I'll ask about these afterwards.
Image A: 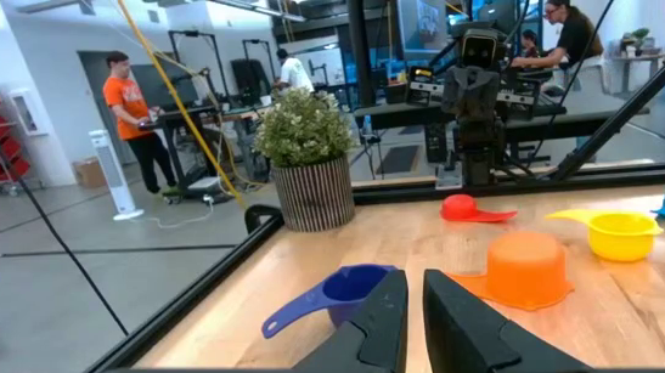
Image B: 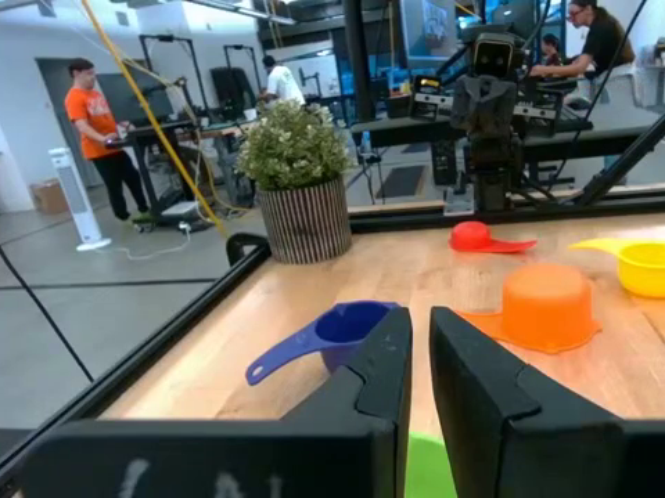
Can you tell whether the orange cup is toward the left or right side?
right
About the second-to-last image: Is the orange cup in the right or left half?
right
